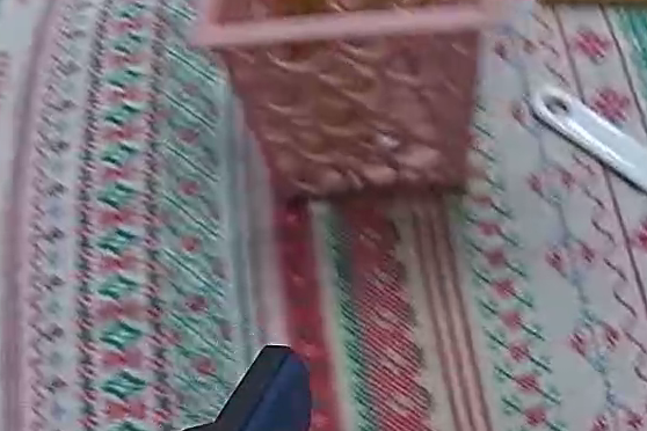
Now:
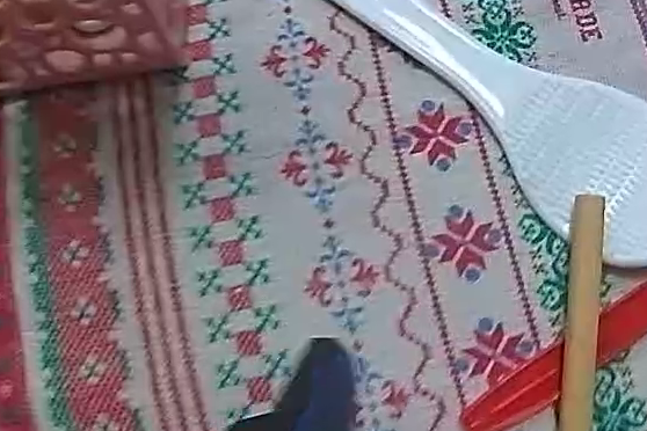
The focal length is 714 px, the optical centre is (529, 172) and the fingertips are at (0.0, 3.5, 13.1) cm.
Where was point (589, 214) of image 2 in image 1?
out of view
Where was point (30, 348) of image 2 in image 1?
[343, 388]
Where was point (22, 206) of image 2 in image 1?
[335, 281]
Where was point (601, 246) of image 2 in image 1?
out of view
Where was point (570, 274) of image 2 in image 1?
out of view
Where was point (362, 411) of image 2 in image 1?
[608, 430]
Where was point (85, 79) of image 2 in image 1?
[386, 189]
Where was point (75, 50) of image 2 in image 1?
[391, 167]
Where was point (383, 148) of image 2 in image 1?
[618, 247]
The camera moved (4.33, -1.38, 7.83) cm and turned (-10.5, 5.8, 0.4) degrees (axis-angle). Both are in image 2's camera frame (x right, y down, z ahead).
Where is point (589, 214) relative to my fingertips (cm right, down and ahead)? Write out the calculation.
Same point in image 1: out of view, so can't triangulate
Depth ~ 17.6 cm
Right of the camera = (x - centre x) * depth / focal length = (589 - 529) * 17.6 / 714 = 1.5 cm
Down from the camera = (y - centre y) * depth / focal length = (214 - 172) * 17.6 / 714 = 1.0 cm
From the fingertips = (right, down, depth) - fingertips = (1.5, 1.0, 17.6) - (0.0, 3.5, 13.1) = (1.5, -2.5, 4.5) cm
Between the fingers? no
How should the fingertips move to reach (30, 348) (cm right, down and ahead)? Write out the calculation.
Same point in image 1: (343, 388)
Lens distortion: too large to triangulate
Depth ~ 14.5 cm
Right of the camera ~ -12.7 cm
Down from the camera ~ 4.5 cm
From the fingertips = (right, down, depth) - fingertips = (-12.7, 4.5, 14.5) - (0.0, 3.5, 13.1) = (-12.7, 1.0, 1.4) cm
Between the fingers? no
